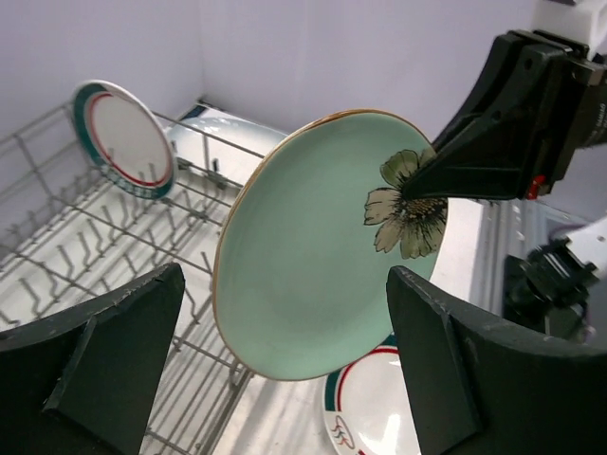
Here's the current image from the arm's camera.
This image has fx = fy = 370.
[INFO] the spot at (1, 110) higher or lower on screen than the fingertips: higher
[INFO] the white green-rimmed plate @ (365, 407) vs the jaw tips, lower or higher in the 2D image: lower
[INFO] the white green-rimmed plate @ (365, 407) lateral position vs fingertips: right by 10 centimetres
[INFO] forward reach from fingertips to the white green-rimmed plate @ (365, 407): 5 centimetres
